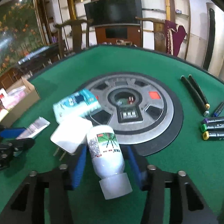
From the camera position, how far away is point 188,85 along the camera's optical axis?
0.219 metres

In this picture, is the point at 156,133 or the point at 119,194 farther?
the point at 156,133

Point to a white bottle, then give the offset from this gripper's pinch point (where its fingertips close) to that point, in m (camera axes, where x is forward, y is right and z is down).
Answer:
(106, 151), offset (-0.029, 0.000, -0.006)

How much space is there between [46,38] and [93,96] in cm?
354.2

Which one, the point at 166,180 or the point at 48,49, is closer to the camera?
the point at 166,180

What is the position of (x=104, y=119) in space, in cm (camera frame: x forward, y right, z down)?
(16.8, -1.2, 1.2)

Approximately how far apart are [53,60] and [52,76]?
2.059m

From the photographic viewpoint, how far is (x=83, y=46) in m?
2.302

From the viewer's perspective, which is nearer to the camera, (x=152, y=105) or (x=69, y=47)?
(x=152, y=105)

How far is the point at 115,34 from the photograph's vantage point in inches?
72.08

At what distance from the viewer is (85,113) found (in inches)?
6.55

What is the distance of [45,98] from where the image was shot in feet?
0.758

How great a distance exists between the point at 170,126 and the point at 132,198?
0.392 ft

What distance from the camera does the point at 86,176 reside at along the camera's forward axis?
10.9cm

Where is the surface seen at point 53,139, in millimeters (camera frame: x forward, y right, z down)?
(122, -78, 36)

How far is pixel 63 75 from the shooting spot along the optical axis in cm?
31.0

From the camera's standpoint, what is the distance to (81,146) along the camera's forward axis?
108mm

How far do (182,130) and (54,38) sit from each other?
363.8cm
